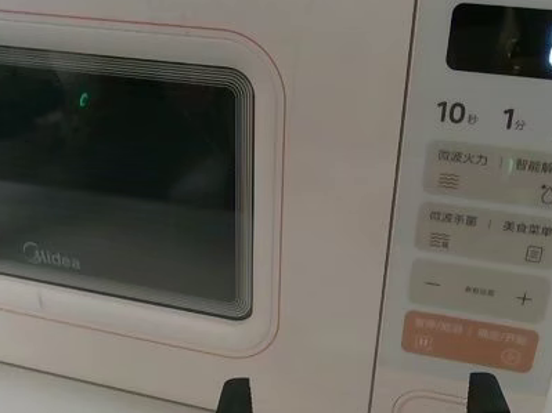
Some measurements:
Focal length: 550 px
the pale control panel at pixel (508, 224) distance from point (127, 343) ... 21.2cm
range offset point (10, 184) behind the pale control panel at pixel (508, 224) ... 8.2cm
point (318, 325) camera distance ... 26.5cm
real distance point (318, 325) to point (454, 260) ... 7.5cm
